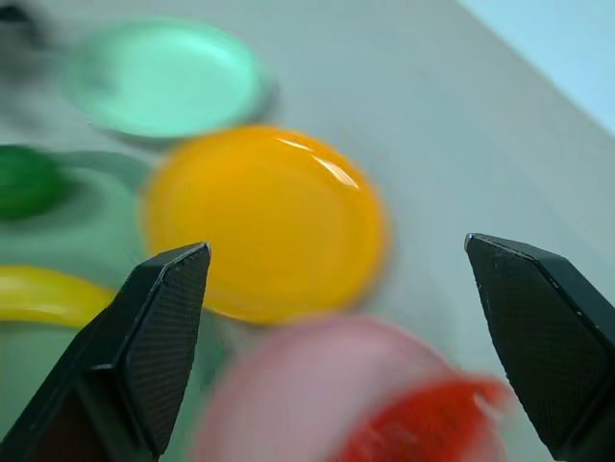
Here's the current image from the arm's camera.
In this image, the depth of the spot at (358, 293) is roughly 30.0 cm.
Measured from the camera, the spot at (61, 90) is 37.3 cm away.
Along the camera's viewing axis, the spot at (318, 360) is 26.5 cm out.
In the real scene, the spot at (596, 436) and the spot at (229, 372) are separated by 22.0 cm, point to point.
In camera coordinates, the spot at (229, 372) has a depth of 24.9 cm.
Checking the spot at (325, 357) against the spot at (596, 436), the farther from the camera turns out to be the spot at (325, 357).
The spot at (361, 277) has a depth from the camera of 30.2 cm.
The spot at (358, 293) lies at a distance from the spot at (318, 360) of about 6.4 cm.
